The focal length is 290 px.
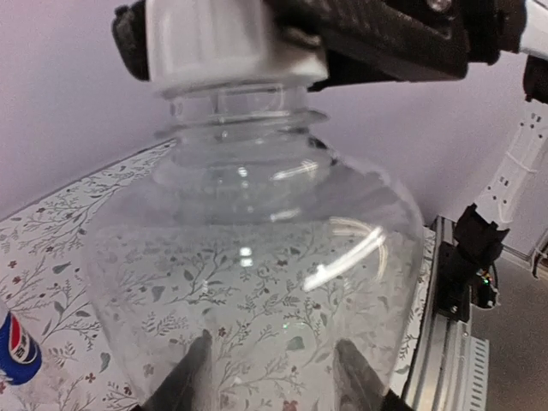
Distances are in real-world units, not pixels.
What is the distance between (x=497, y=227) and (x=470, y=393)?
0.782 ft

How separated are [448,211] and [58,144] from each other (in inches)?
35.95

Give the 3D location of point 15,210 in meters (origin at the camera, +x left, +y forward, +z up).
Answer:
(0.522, 0.439, -0.017)

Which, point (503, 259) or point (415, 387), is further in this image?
point (503, 259)

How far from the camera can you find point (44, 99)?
1.437 feet

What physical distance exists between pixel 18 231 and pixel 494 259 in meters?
0.803

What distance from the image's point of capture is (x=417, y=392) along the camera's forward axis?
282 mm

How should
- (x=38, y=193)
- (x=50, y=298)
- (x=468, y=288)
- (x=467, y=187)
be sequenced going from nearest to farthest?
1. (x=50, y=298)
2. (x=468, y=288)
3. (x=38, y=193)
4. (x=467, y=187)

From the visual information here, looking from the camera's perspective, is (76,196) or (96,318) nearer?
(96,318)

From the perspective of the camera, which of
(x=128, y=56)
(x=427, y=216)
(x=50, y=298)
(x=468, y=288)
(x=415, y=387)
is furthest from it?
(x=427, y=216)

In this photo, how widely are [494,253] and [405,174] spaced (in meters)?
0.317

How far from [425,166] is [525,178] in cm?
30.8

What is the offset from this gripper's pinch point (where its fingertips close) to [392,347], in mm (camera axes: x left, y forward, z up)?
(-163, 244, -144)

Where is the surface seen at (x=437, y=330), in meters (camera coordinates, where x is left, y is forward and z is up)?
(-0.252, 0.366, -0.195)

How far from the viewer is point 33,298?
11.90 inches

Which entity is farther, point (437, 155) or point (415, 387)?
point (437, 155)

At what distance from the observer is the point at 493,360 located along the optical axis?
0.316m

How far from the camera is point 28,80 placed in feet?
1.279

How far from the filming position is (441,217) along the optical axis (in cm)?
63.2

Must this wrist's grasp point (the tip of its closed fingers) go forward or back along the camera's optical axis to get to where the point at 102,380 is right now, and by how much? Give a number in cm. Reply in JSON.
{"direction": "forward", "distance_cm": 15.4}

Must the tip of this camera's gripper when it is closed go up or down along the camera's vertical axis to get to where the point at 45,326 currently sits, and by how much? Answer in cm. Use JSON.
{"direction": "down", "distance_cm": 11.0}

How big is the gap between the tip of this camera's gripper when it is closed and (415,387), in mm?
325

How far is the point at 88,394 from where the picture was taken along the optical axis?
8.99 inches

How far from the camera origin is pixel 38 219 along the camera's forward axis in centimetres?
42.7

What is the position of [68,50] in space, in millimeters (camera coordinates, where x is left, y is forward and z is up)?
(411, 440, 308)

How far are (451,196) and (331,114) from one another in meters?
0.349

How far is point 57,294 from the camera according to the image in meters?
0.321
